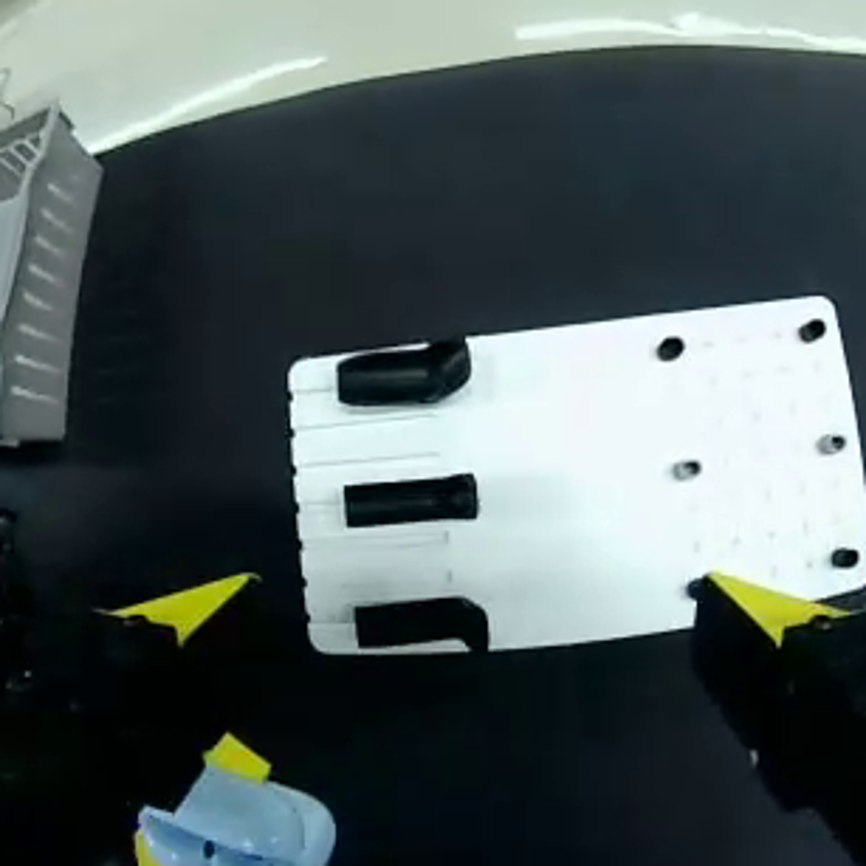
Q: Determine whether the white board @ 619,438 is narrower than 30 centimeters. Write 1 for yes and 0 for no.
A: 1
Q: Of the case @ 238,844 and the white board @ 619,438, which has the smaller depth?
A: the case
